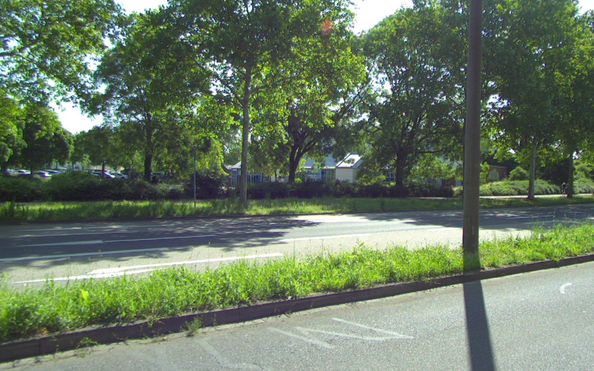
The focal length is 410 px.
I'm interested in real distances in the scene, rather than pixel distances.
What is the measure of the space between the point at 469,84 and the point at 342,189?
26.9 metres

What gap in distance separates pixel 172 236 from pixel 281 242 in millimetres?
3238

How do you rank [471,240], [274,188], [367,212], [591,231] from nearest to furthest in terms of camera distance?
[591,231] → [471,240] → [367,212] → [274,188]

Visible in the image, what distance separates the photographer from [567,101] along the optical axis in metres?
37.1

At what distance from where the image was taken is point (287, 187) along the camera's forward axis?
32.4 meters

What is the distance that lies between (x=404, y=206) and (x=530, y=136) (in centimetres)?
1928

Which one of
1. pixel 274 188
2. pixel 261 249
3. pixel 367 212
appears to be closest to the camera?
pixel 261 249

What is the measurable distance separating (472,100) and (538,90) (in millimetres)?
25503

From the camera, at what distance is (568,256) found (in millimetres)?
9098

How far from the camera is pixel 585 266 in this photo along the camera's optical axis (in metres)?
8.40

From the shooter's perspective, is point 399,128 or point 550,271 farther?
point 399,128

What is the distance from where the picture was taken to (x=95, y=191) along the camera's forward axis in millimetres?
24139

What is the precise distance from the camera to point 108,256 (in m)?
8.33

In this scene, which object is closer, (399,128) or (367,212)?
(367,212)

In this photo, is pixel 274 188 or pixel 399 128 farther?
pixel 399 128

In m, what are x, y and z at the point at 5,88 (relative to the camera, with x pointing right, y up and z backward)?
(-12.93, 4.15, -17.62)

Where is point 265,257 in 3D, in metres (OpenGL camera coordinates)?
(-0.65, -1.41, -8.44)

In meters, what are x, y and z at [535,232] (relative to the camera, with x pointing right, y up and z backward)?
(5.85, -1.12, -10.59)

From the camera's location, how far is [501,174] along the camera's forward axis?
71.4 meters

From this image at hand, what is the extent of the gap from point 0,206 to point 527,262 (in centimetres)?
1248

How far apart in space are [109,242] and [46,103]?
9648mm

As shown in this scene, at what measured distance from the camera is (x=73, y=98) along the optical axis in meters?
17.2

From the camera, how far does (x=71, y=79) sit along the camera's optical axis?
15119 millimetres
